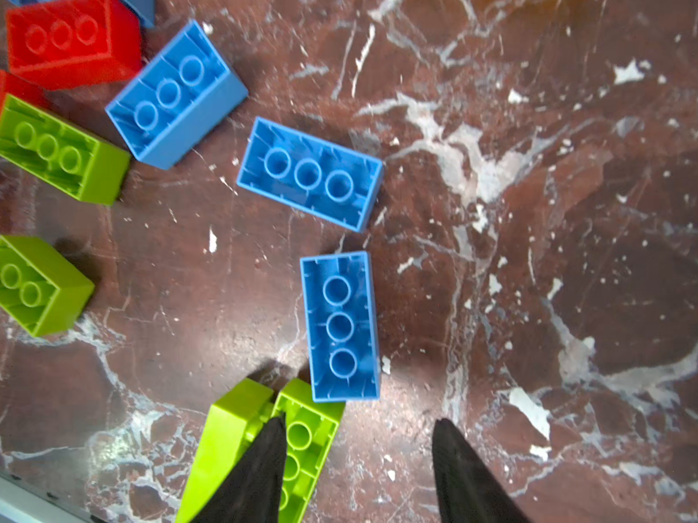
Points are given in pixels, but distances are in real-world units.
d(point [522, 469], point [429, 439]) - 5 cm.
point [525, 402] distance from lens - 15 cm.
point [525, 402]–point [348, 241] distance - 12 cm.
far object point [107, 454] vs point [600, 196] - Point [107, 454].
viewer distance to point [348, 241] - 16 cm.
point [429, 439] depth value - 15 cm.
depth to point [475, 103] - 15 cm.
